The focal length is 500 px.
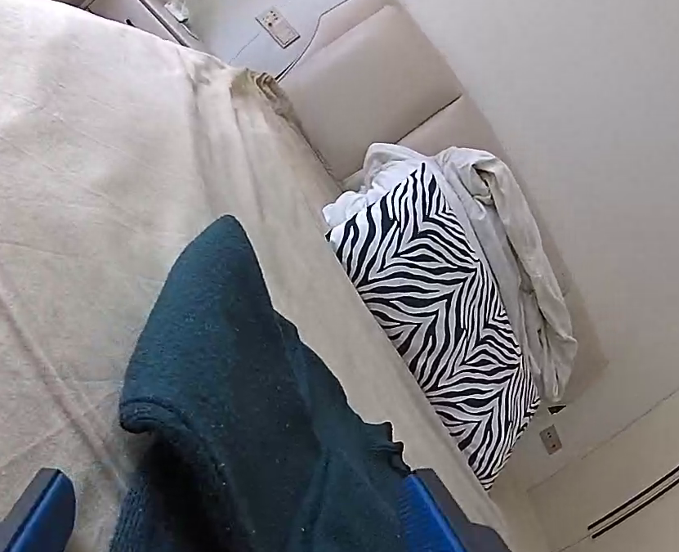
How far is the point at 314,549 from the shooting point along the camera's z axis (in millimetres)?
159

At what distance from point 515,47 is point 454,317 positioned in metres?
1.308

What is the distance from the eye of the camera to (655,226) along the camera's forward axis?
180.8 centimetres

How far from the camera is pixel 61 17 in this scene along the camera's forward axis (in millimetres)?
314

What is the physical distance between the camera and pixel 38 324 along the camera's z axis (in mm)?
128

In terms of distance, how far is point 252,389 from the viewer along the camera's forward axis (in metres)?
0.171

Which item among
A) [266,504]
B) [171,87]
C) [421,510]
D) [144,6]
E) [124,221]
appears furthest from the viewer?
[144,6]

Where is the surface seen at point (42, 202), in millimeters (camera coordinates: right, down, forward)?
(-109, -31, 162)

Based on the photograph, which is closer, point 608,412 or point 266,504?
point 266,504

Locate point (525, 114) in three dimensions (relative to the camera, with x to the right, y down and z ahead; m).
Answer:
(0.704, -0.598, 1.700)

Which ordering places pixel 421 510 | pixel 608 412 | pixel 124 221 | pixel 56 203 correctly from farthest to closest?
pixel 608 412 > pixel 124 221 > pixel 56 203 > pixel 421 510

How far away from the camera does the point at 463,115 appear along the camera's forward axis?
1619mm

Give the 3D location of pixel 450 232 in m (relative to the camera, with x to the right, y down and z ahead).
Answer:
(0.189, -0.075, 0.836)

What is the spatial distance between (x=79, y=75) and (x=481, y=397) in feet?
2.541

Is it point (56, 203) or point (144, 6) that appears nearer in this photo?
point (56, 203)

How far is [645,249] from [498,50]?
0.980 metres

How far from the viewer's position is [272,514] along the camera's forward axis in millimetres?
148

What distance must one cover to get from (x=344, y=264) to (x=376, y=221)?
0.090 meters

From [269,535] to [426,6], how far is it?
1.831 m

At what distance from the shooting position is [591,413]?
2026 millimetres

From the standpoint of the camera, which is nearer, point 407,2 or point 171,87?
point 171,87

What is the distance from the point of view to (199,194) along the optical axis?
322 millimetres

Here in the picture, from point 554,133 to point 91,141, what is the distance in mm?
1820
